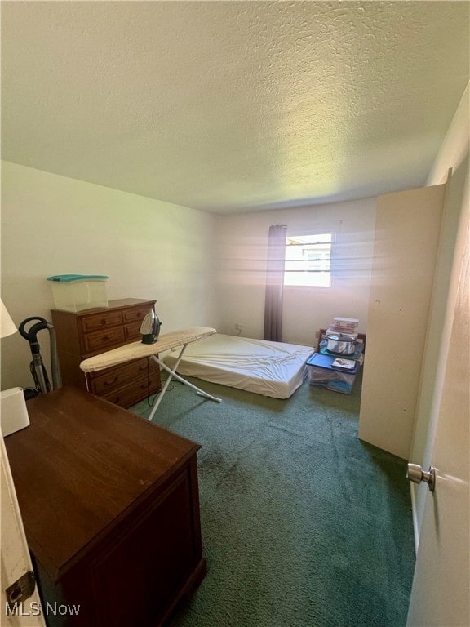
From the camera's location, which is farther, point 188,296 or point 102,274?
point 188,296

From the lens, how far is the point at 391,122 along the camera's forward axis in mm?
1569

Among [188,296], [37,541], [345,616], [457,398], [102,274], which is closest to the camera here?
[457,398]

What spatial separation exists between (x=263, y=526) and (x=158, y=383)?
1.95m

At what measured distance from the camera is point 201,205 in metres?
3.84

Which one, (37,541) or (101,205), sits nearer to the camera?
(37,541)

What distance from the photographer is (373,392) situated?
2045mm

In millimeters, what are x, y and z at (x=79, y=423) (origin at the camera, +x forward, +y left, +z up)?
(1316, 814, -575)

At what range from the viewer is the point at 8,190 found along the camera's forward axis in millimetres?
2131

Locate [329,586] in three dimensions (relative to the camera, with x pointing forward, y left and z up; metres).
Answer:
(1.20, -0.45, -1.30)

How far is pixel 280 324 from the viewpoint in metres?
4.39

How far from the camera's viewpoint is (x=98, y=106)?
1.36 metres

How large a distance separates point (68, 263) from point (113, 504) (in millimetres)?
2463

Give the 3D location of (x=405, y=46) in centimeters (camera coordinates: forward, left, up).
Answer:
(100, -68, 107)

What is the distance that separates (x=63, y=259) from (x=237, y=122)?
212cm

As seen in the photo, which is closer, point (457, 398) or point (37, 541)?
point (457, 398)

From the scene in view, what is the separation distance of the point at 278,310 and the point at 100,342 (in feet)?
9.25

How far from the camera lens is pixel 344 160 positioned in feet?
7.08

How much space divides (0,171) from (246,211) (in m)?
3.09

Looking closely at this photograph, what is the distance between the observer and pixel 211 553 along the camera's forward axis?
1333 millimetres

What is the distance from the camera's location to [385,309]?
6.26 feet

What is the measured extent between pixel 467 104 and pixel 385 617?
2.40m

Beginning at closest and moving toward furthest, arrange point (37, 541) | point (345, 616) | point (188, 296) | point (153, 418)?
point (37, 541) < point (345, 616) < point (153, 418) < point (188, 296)
